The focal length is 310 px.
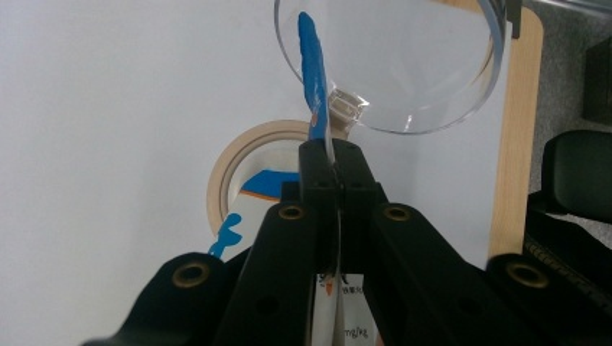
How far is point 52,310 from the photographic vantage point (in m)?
0.22

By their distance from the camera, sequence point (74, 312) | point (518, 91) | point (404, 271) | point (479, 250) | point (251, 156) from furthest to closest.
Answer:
point (518, 91) > point (479, 250) > point (74, 312) > point (251, 156) > point (404, 271)

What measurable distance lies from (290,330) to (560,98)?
1342mm

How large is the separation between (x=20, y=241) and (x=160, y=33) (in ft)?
0.61

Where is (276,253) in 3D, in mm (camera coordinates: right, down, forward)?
(-6, 16, 64)

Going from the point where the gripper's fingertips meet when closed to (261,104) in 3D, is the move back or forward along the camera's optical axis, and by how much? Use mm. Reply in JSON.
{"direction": "forward", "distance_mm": 144}

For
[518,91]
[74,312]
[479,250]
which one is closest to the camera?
[74,312]

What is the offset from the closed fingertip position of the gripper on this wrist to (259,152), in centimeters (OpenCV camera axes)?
(-3.3, -1.3, 4.5)

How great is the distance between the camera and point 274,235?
0.227 feet

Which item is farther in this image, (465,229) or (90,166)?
(465,229)

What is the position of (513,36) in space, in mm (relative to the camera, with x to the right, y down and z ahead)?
(203, -134, 304)

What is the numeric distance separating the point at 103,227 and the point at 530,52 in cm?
41.1

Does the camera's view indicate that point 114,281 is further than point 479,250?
No

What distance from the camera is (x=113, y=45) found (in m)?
0.25

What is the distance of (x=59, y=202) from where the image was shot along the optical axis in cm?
22.9

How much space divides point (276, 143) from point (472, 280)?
0.380 ft

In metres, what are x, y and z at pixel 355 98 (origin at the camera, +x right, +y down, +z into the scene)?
(0.023, -0.035, 0.145)

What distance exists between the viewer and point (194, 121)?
0.813ft

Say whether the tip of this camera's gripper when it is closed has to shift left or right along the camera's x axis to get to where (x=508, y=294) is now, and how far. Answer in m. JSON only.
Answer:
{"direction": "right", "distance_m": 0.027}

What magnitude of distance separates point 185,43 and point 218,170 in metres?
0.16

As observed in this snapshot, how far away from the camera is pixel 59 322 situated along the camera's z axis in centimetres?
21.7

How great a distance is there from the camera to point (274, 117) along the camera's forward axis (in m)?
0.26

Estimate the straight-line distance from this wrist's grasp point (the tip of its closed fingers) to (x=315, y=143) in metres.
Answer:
0.02

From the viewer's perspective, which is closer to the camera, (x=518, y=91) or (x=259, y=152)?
(x=259, y=152)

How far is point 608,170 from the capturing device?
1.020ft

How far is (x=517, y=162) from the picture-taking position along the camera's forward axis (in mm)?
277

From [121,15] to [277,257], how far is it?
28.3 centimetres
